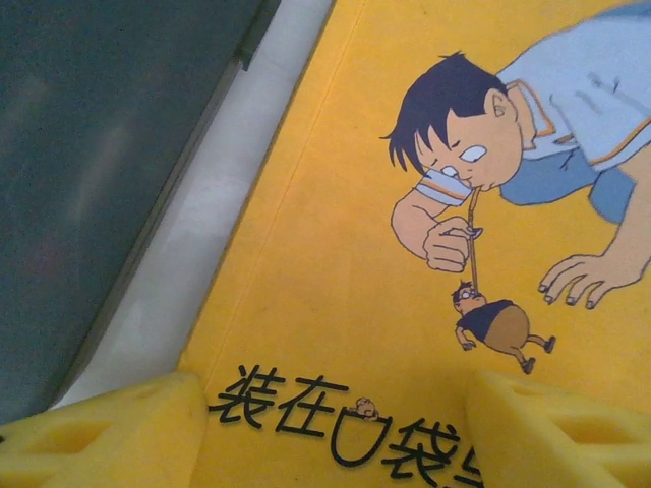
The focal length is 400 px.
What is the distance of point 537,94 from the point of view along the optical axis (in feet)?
0.339

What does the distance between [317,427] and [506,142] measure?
85 millimetres

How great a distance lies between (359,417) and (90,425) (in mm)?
56

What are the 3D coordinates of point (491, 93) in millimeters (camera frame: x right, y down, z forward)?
(43, -39, 103)

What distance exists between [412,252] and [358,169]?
2.5 cm

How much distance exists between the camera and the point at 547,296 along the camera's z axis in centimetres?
10.0

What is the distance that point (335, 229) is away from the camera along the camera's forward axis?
0.325 feet

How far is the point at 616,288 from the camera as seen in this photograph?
10.0cm

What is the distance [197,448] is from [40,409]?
0.110ft

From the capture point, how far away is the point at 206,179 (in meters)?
0.105

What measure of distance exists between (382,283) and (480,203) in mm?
32

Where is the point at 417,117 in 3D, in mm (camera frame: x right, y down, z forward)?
(24, -33, 103)

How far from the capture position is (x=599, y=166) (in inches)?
4.07

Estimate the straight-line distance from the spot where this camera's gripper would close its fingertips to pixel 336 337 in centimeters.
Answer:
1.3

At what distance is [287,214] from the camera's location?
0.322 feet

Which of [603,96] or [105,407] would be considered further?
[603,96]

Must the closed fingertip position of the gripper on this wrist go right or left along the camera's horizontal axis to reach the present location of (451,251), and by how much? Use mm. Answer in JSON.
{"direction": "right", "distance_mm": 30}

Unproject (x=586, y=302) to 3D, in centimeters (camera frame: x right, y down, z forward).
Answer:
(6.5, 1.5, 9.9)

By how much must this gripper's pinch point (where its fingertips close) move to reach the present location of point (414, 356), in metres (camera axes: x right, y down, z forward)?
(0.020, -0.007, 0.004)

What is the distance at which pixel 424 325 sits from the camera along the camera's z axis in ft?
0.321

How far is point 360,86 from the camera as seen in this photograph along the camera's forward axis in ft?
0.340

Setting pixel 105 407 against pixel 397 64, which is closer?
pixel 105 407

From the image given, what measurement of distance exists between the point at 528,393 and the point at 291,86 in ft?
0.316
